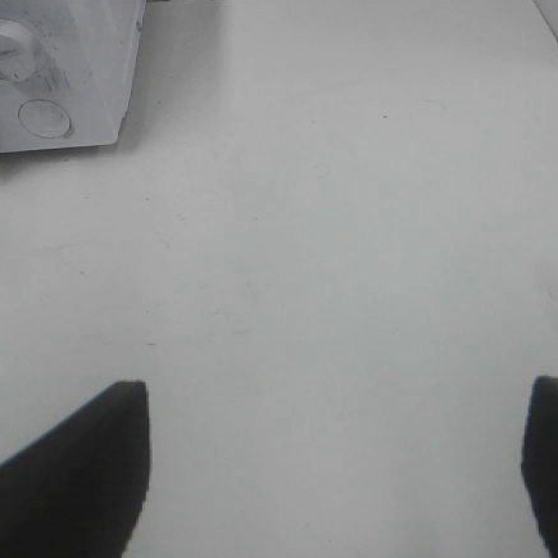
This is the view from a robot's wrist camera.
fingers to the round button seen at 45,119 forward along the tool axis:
38.6 centimeters
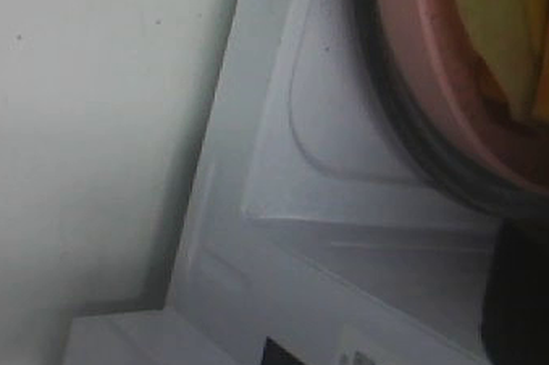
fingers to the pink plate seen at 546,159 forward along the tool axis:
15.0 centimeters
